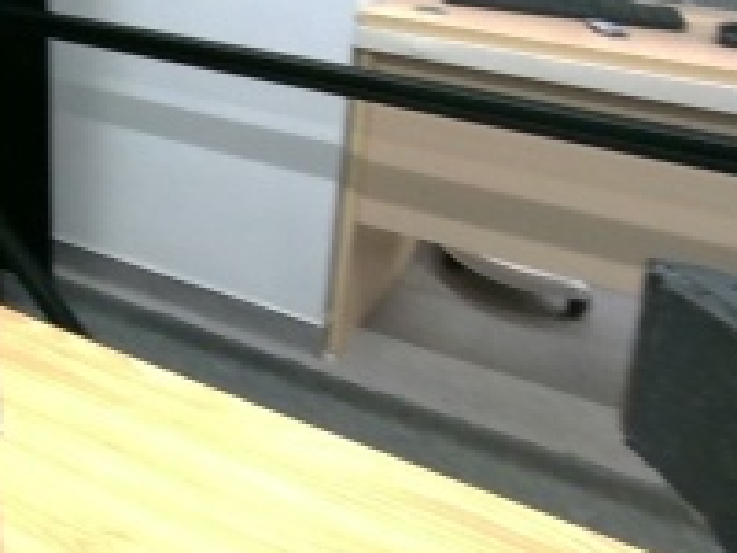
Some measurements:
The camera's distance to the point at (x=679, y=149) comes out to 1.05m.
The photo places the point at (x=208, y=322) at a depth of 1.83m.
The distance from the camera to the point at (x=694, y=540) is 1.45m.
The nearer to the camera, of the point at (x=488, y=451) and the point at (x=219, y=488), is the point at (x=219, y=488).
